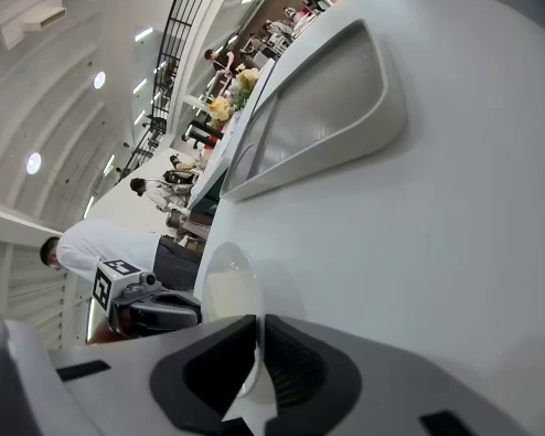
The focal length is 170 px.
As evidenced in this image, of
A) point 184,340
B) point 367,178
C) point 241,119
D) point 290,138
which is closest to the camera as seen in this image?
point 184,340

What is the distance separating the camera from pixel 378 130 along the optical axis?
89mm

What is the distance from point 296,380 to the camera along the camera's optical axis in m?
0.062

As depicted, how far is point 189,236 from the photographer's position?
343.8cm

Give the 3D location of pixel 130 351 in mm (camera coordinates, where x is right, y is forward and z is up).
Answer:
(-52, 37, -49)

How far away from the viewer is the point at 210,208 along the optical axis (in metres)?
0.997

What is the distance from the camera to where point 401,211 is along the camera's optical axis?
86mm

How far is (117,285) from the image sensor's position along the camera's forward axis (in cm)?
17.3

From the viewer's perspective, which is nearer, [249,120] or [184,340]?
[184,340]

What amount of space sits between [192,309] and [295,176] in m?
0.210

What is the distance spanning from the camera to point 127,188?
3.428m

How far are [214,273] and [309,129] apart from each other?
0.187m

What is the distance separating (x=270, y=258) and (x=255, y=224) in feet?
0.229

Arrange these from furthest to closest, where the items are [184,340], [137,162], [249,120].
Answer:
1. [137,162]
2. [249,120]
3. [184,340]

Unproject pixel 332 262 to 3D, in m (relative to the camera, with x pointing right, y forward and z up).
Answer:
(0.043, 0.112, -0.031)

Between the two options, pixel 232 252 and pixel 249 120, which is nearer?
pixel 232 252

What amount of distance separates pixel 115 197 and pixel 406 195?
5160mm

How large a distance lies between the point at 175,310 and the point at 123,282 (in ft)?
0.350

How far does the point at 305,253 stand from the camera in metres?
0.137

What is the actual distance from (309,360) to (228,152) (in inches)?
21.55

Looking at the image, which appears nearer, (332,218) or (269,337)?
(269,337)

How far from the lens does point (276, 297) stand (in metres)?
0.143

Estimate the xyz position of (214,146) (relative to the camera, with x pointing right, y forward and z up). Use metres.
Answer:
(-0.345, 0.945, 0.443)
